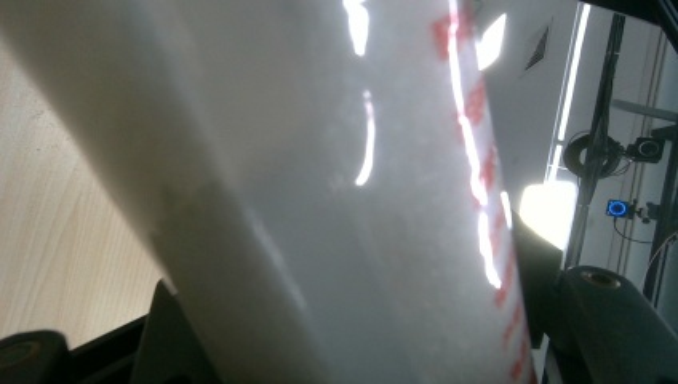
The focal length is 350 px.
How far is the point at <602, 308> from me, looking through this camera? No need to be exact.
64 mm
Between the point at <630, 336> and the point at <602, 308>, how far is it? No need to be exact.
6 mm
Tell me if the point at <630, 336> is nearer to the camera than 150 mm. Yes or no?
yes
